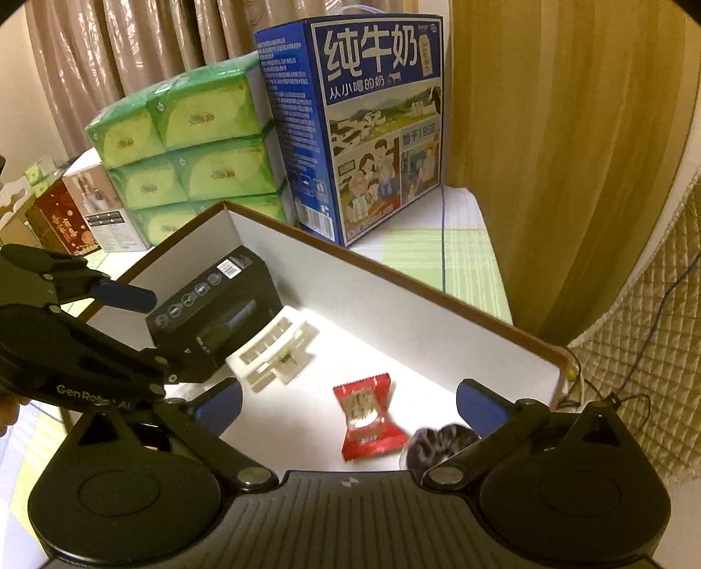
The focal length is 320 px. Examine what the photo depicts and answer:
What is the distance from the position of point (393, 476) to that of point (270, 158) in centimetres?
36.1

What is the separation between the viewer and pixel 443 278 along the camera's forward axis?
1.196ft

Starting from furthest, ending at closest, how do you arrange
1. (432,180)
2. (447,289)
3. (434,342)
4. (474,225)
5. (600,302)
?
(600,302) > (432,180) > (474,225) > (447,289) > (434,342)

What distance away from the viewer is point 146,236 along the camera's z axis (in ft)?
1.50

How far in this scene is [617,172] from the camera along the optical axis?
1.324ft

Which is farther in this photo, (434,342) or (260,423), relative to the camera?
(260,423)

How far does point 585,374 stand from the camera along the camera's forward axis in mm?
584

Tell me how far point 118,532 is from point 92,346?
0.12 m

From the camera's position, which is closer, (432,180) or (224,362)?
(224,362)

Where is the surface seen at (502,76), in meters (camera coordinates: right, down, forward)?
(0.210, -0.312, 0.337)

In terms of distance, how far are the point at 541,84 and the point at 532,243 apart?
1.009 feet

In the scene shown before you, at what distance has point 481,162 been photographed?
44.7 cm

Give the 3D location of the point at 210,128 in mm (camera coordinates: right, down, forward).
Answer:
(-156, -193, 304)

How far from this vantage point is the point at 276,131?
1.117 feet

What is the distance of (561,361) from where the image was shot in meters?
0.16

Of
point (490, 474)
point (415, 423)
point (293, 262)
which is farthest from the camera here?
point (293, 262)

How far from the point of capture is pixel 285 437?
0.26m

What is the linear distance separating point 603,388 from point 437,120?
63.8 centimetres

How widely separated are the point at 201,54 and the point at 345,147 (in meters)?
1.17

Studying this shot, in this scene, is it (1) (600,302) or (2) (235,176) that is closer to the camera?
(2) (235,176)

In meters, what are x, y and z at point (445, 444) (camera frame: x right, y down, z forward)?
(0.068, 0.101, 0.211)

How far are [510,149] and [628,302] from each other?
407 millimetres

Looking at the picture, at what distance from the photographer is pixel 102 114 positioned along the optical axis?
0.952ft
